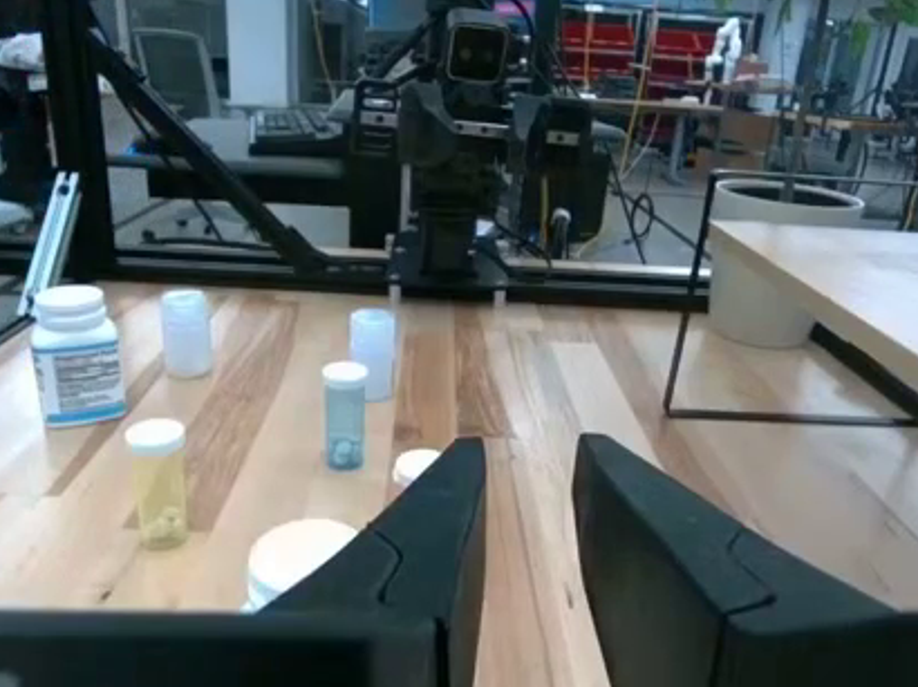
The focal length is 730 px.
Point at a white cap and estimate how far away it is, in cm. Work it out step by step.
Location: (157, 433)
Edge pixels: (126, 437), (184, 437)
Apparent size = 184 - 126 = 58 px
Physical size ≈ 2.6 cm
Distance from the camera = focal length · physical size / apparent size = 730 · 2.6 / 58 = 32.7 cm
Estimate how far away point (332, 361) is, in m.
0.569
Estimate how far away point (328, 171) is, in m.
1.038
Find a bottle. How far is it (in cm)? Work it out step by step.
Location: (75, 336)
Edge pixels: (67, 287), (85, 420)
Apparent size = √((85 - 67)² + (420 - 287)²) = 134 px
Physical size ≈ 8.5 cm
Distance from the camera = focal length · physical size / apparent size = 730 · 8.5 / 134 = 46.3 cm
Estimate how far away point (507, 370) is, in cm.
57.1
